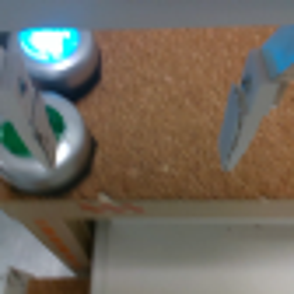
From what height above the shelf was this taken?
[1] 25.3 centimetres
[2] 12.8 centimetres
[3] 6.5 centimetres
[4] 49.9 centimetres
1

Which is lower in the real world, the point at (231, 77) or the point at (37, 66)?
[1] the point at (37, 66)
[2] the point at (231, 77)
2

